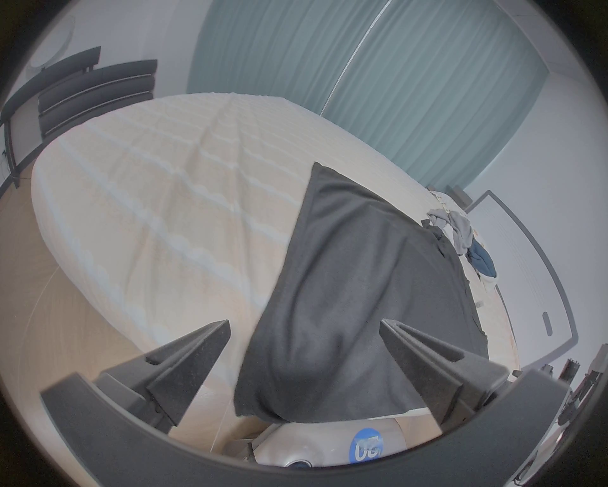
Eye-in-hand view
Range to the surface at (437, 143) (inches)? 44.7 inches
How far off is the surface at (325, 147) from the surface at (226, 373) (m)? 0.587 meters
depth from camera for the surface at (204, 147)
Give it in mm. 230 millimeters
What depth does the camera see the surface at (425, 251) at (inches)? 13.9 inches
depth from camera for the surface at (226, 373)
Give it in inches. 3.8 inches
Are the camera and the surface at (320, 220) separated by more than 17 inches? nope
